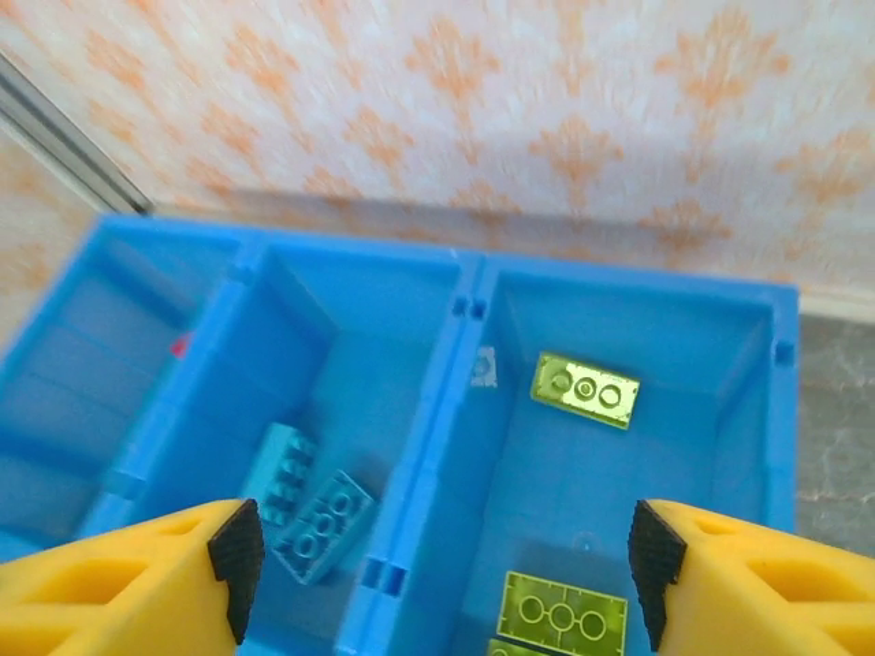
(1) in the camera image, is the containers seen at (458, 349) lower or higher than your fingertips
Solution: Higher.
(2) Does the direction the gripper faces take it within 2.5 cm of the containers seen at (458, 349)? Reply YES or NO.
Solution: NO.
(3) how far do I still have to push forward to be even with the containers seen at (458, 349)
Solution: 169 mm.
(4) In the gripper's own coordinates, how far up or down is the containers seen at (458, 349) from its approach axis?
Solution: 58 mm down.
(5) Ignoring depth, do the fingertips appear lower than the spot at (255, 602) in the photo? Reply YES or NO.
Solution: NO.
